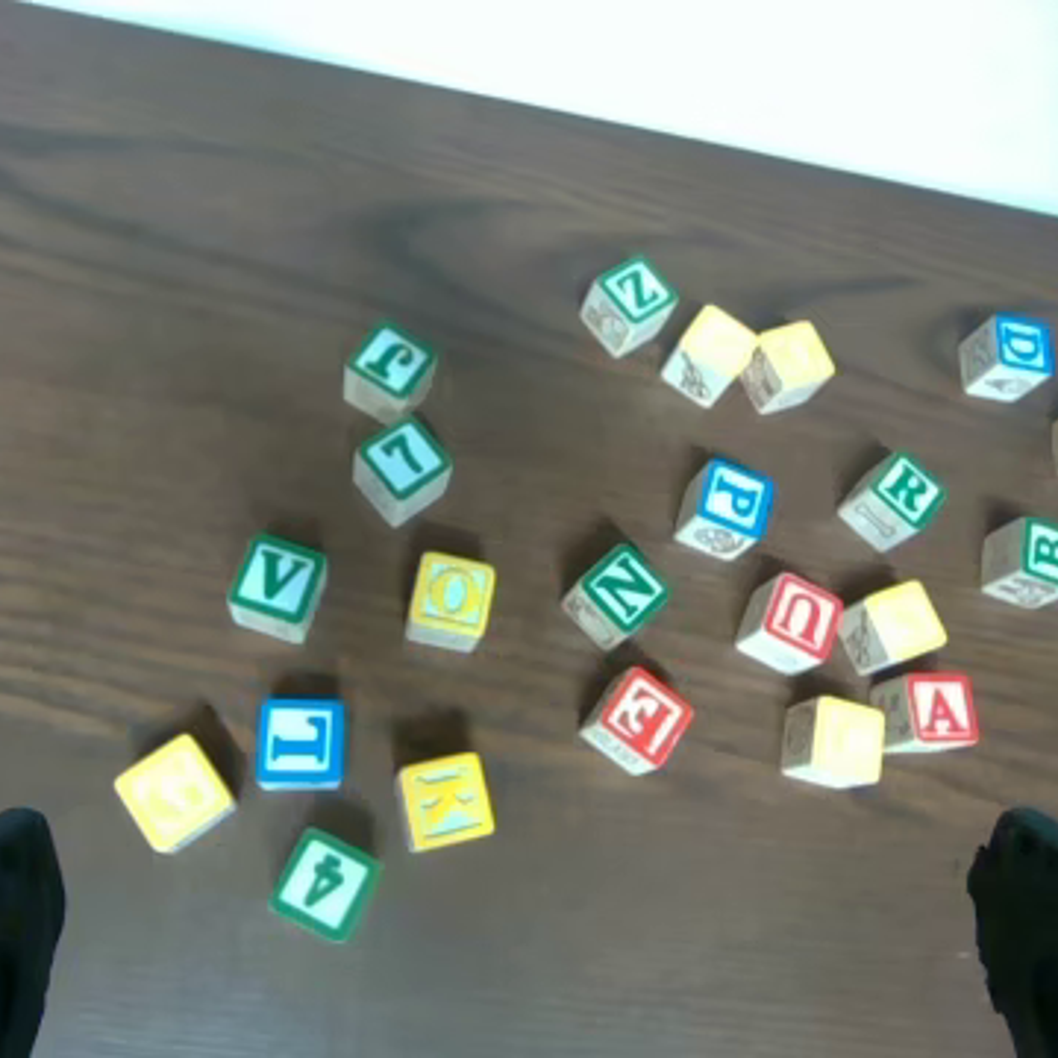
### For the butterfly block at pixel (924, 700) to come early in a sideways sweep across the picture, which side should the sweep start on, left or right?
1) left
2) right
2

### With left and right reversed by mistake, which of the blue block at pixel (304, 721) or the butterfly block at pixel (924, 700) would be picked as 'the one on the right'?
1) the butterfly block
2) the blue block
2

